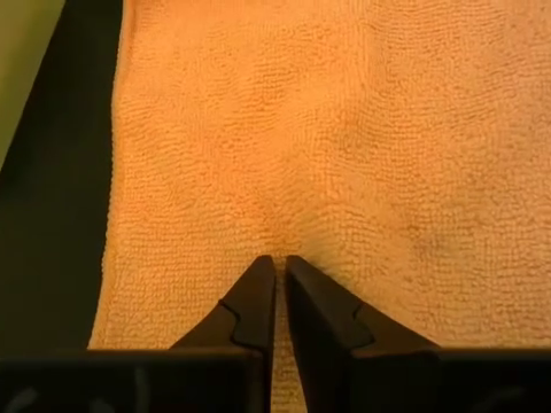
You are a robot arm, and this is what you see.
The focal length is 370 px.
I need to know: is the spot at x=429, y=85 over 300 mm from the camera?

no

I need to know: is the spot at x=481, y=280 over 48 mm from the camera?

yes

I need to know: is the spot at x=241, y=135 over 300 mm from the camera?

no

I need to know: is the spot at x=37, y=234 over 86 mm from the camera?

yes

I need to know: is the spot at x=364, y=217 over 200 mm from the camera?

no

